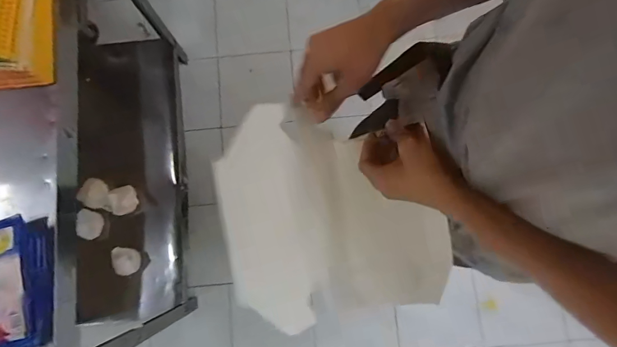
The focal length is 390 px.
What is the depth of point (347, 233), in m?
0.530
